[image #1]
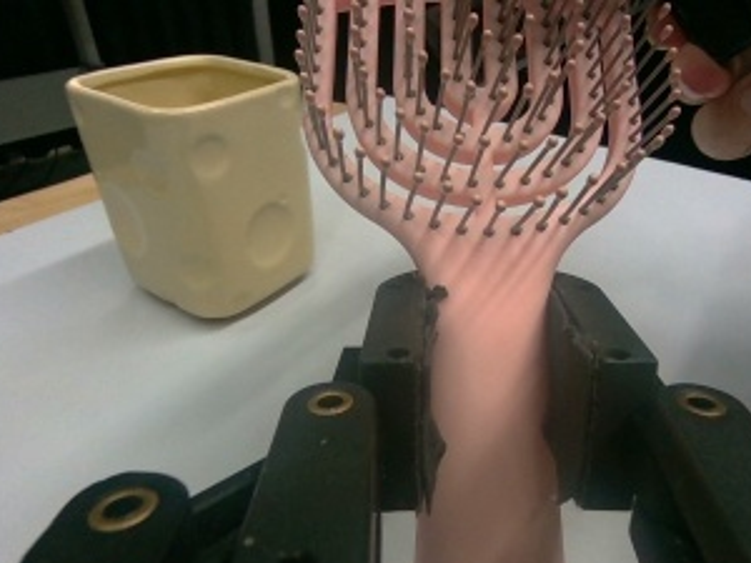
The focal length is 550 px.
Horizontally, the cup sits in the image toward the left.
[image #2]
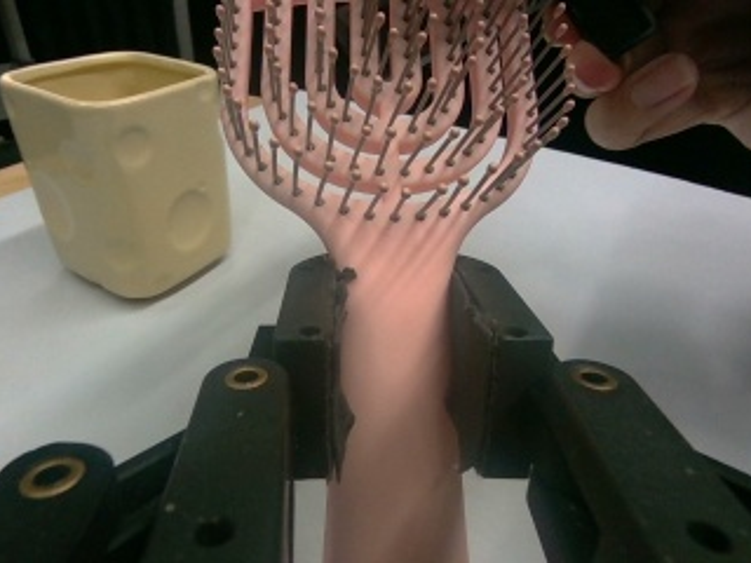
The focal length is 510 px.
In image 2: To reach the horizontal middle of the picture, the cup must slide right.
